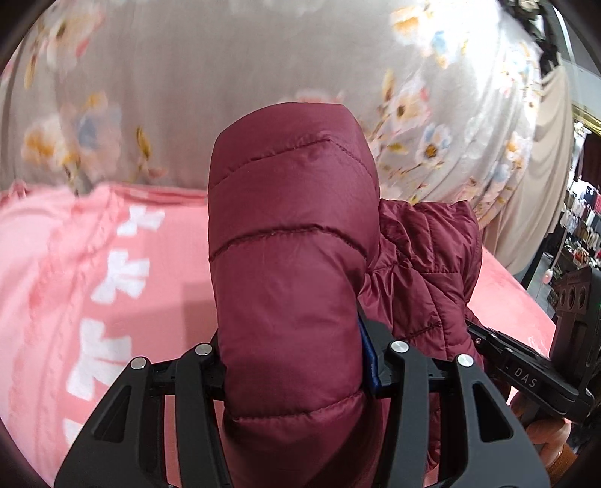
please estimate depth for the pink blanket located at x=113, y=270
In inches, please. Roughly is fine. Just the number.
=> 11
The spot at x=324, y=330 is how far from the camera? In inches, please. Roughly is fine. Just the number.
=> 3
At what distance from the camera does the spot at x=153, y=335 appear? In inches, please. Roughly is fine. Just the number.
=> 9
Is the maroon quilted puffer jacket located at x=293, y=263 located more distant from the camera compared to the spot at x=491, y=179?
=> Nope
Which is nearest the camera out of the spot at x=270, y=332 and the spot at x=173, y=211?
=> spot at x=270, y=332
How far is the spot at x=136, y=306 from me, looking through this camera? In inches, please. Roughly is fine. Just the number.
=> 10
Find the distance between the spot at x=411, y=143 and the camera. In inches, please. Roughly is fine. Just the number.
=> 22
